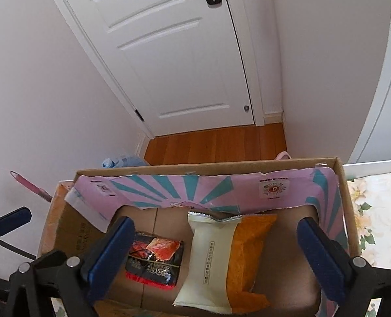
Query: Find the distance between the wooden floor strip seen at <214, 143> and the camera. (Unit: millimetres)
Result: approximately 1315 millimetres
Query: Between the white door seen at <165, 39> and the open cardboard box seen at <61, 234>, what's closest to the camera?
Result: the open cardboard box
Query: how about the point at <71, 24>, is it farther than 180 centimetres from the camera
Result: no
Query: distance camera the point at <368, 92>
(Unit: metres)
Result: approximately 0.146 metres
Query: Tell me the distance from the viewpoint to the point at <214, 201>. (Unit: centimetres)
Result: approximately 22.0 centimetres
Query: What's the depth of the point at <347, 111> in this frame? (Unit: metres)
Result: approximately 0.217 metres
